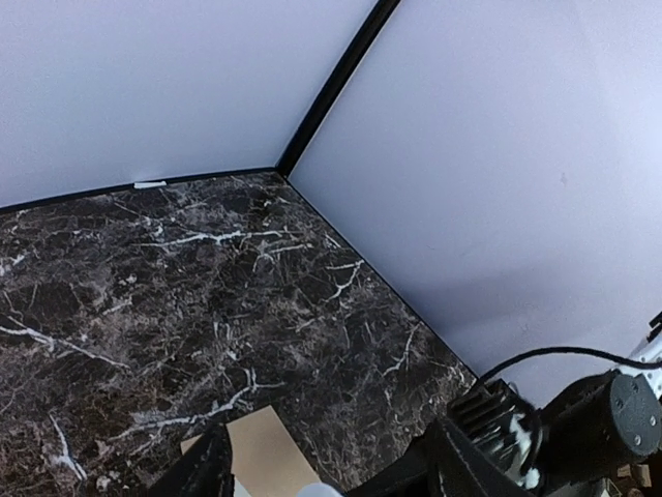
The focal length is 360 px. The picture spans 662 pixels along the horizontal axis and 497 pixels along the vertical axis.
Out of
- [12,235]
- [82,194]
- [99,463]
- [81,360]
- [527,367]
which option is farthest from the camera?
[527,367]

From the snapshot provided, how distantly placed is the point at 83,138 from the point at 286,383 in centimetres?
44.8

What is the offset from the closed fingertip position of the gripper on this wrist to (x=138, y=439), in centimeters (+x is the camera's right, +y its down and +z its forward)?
(-18.6, 13.5, 19.5)

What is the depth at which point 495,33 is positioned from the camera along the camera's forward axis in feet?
1.770

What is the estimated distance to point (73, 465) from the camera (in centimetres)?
23.1

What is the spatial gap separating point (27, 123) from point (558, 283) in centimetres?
90.6

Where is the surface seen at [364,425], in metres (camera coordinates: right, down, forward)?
(0.058, 0.239, 0.444)

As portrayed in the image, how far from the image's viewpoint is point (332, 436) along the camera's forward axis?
1.340 feet

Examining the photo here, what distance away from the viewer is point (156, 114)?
497 millimetres

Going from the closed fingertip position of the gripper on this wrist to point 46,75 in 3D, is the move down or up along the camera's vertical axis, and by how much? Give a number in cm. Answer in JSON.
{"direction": "up", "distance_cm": 26.9}

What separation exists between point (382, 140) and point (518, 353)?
547 millimetres

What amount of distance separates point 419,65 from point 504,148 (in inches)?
9.52

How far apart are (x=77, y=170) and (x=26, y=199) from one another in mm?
93

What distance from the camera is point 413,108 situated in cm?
67.8

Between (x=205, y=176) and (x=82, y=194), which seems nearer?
(x=82, y=194)

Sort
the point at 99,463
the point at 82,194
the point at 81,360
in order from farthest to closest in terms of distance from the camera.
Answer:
the point at 82,194 → the point at 81,360 → the point at 99,463

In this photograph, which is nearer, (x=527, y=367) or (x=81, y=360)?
(x=81, y=360)

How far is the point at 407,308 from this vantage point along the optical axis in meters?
0.699

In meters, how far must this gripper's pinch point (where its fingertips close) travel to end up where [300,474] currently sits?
0.327

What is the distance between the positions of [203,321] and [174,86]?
357 mm

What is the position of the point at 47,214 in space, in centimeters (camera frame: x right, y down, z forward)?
(-38.9, -5.0, 39.6)

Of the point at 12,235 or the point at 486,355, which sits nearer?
the point at 12,235

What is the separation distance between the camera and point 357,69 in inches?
28.59

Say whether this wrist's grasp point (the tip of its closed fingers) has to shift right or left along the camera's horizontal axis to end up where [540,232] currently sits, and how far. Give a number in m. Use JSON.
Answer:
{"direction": "right", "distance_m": 0.412}

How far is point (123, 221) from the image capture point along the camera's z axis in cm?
47.3

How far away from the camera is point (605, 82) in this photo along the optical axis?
1.462ft

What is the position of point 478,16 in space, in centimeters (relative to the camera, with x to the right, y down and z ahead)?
(30.7, -45.9, 54.7)
